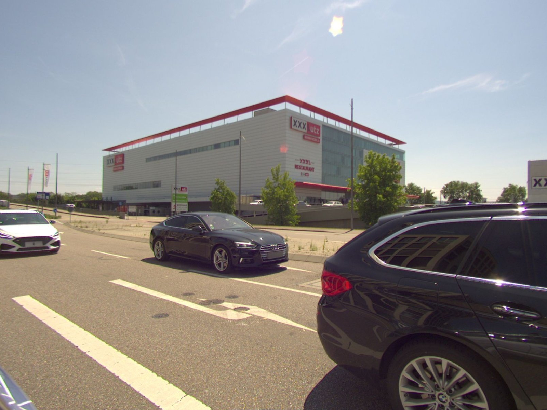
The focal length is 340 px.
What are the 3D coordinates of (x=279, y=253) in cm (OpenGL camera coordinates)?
(13, -108, -780)

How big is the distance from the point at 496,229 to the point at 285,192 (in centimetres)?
3985

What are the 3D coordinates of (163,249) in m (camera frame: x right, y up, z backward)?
(-3.03, -1.19, -9.38)

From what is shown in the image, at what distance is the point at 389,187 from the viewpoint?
32980 mm

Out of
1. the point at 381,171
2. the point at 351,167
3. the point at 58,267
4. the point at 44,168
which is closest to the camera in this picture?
the point at 58,267

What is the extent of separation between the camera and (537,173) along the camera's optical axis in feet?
99.5

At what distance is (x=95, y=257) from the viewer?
10604mm

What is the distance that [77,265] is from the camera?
8.93m

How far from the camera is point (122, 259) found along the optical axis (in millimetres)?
10188

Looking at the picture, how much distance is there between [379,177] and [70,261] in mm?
29738

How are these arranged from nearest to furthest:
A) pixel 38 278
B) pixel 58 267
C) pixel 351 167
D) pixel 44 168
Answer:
1. pixel 38 278
2. pixel 58 267
3. pixel 351 167
4. pixel 44 168

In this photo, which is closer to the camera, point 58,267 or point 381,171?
point 58,267

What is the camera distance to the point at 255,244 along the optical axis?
742 centimetres

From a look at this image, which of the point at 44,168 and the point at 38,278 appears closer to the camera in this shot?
the point at 38,278

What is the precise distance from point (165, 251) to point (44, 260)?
3.70 meters

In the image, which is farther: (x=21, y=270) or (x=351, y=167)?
(x=351, y=167)

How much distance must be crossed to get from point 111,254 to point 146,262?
9.00 feet

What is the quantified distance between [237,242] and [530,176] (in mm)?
33309

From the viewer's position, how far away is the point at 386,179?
111 feet

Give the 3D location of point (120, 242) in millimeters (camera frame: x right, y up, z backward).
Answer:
(-7188, -1720, -15884)

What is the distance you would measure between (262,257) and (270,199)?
120ft

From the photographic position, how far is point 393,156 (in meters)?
33.8

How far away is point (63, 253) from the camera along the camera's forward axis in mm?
11671
